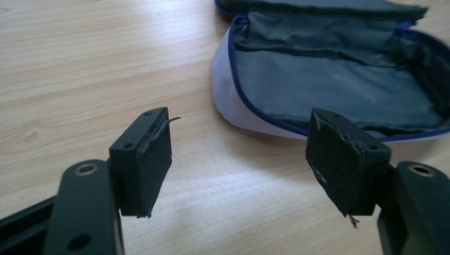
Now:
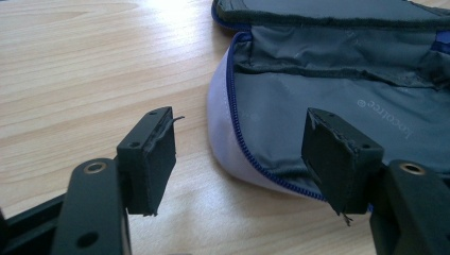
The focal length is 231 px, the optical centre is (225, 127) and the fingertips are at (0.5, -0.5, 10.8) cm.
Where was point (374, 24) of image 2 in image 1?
[347, 13]
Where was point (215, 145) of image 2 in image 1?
[219, 104]
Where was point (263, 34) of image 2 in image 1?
[258, 19]
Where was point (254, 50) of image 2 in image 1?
[250, 32]
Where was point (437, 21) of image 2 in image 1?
[397, 12]
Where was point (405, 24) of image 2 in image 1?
[372, 14]
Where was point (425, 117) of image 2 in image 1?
[387, 88]
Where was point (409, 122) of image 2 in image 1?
[374, 92]
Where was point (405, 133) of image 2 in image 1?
[371, 100]
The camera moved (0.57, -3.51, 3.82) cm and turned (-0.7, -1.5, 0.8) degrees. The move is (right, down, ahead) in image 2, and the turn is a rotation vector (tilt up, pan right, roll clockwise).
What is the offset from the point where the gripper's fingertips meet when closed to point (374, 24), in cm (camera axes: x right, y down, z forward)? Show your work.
Match in image 1: (347, 13)
Lens distortion: small
Without the rotation = (347, 13) rotated by (0.7, 1.5, -0.8) degrees = (354, 6)
Disparity in x = 354 − 374 = -20 px
Pixels from centre = 354 − 225 = 129 px
Depth = (focal length × move right − pixels from centre × move ahead) / disparity = (231 × 0.57 − 129 × 3.82) / (-20) = (131.67 − 492.78) / (-20) = -361.11 / (-20) = 18.1 cm
Right of the camera = (x − centre x) × depth / focal length = (374 − 225) × 18.1 / 231 = 11.7 cm
Down from the camera = (y − centre y) × depth / focal length = (24 − 127) × 18.1 / 231 = -8.1 cm
Offset = (right, down, depth) − fingertips = (11.7, -8.1, 18.1) − (0.5, -0.5, 10.8) = (11.2, -7.6, 7.3) cm
Between the fingers? no
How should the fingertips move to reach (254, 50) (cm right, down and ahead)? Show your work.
Match in image 1: (250, 32)
Lens distortion: small
Without the rotation = (250, 32) rotated by (0.7, 1.5, -0.8) degrees = (255, 28)
Disparity in y = 28 − 50 = -22 px
Pixels from centre = 28 − 127 = -99 px
Depth = (focal length × move down − pixels from centre × move ahead) / disparity = (231 × (-3.51) − (-99) × 3.82) / (-22) = (-810.81 − (-378.18)) / (-22) = -432.63 / (-22) = 19.7 cm
Right of the camera = (x − centre x) × depth / focal length = (254 − 225) × 19.7 / 231 = 2.5 cm
Down from the camera = (y − centre y) × depth / focal length = (50 − 127) × 19.7 / 231 = -6.6 cm
Offset = (right, down, depth) − fingertips = (2.5, -6.6, 19.7) − (0.5, -0.5, 10.8) = (2.0, -6.1, 8.9) cm
Between the fingers? no
